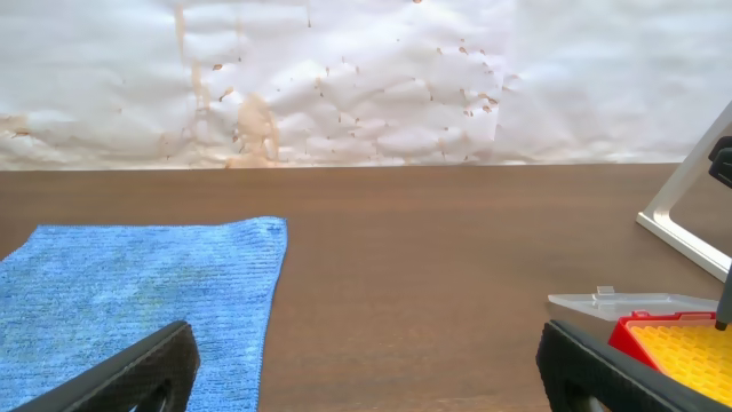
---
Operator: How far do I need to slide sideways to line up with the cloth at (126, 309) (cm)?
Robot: left: 22.1 centimeters
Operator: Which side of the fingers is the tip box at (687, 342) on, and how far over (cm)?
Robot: right: 20.8 centimeters
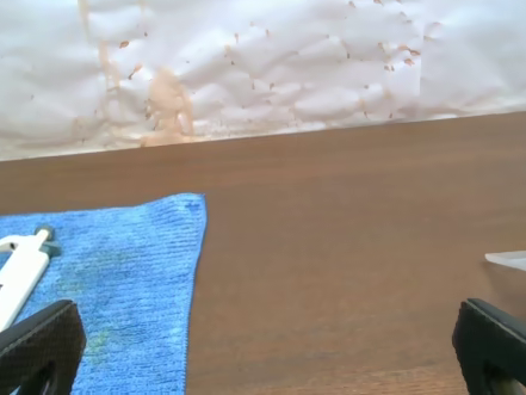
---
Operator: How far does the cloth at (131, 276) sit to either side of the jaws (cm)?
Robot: left: 13.2 centimeters
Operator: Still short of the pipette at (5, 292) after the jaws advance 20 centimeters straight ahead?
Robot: nope
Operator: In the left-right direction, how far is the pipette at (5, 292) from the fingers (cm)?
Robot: left: 22.4 centimeters
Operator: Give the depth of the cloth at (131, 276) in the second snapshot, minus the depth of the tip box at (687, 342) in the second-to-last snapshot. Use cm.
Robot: 11.7 centimeters
